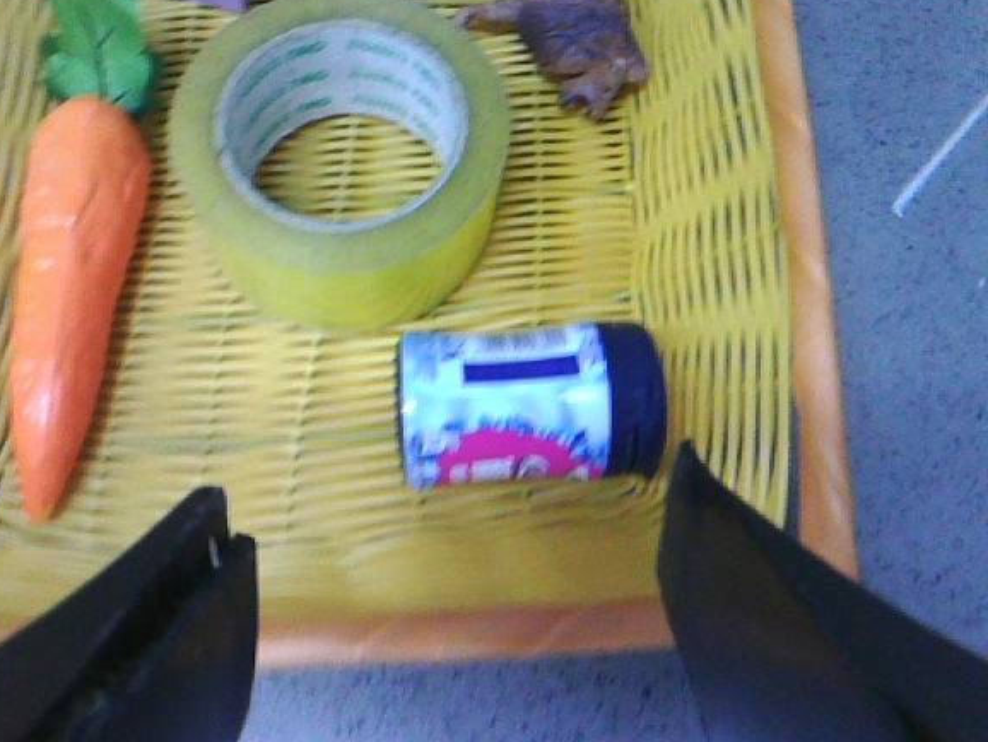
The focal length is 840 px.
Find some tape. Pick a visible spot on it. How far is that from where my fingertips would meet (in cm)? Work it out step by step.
Where the fingertips would meet: pixel (457, 542), depth ≈ 11.7 cm
Tape: pixel (317, 53), depth ≈ 30.4 cm
Ahead = object depth - fingertip depth = 30.4 - 11.7 = 18.7 cm
Right of the fingertips ≈ -4.6 cm
Down from the fingertips ≈ -12.5 cm
Total distance = √(ahead² + right² + down²) = √(18.7² + (-4.6)² + (-12.5)²) = 23.0 cm
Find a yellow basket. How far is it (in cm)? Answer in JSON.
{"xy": [667, 216], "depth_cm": 30.1}
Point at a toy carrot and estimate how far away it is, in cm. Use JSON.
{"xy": [89, 164], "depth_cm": 29.0}
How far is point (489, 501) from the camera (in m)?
0.268
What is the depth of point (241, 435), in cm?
28.8
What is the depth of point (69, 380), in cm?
27.3
